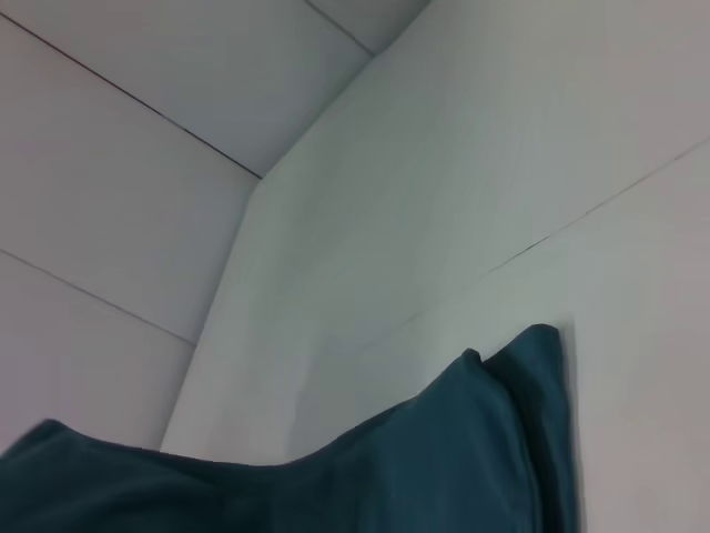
viewer distance to the surface at (x=229, y=147) - 126.9 cm
distance between the surface at (x=90, y=172) and the shirt near (x=444, y=455) - 89.1 cm
the shirt near (x=444, y=455) depth (from camera) - 41.3 cm
distance camera to the surface at (x=154, y=163) - 118.7 cm
the surface at (x=463, y=473) observed depth - 39.2 cm
the surface at (x=377, y=64) depth (from camera) - 104.9 cm
camera range to the surface at (x=90, y=172) - 110.4 cm
